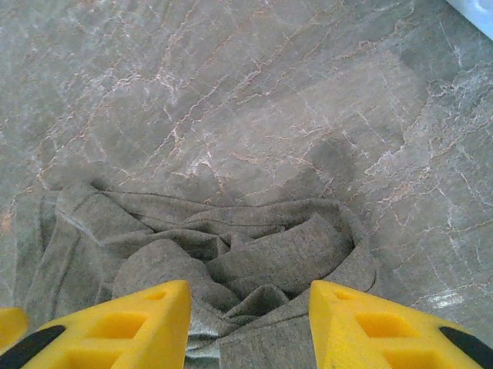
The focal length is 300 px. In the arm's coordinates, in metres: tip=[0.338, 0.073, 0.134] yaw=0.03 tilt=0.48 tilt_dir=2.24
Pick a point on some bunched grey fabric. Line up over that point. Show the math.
Bunched grey fabric: pixel (270, 260)
Going straight down, the gripper lands at: (297, 227)
Offset right in the image ≈ -0.016 m
Offset up in the image ≈ -0.022 m
Image right, in the arm's axes = (cos(yaw), sin(yaw)) = (cos(0.03), sin(0.03)) = (1.000, 0.030)
Image up, in the arm's axes = (-sin(yaw), cos(yaw)) = (-0.030, 1.000)
Move = offset right · image right + offset up · image up = -0.016 · (1.000, 0.030) + (-0.022) · (-0.030, 1.000) = (-0.015, -0.022) m
Target = tip + move = (0.338, 0.073) + (-0.015, -0.022) = (0.323, 0.051) m
Length of the move = √((-0.015)² + (-0.022)²) = 0.027 m
Already lined up (within 0.02 m)? 0.027 ≥ 0.02, so no
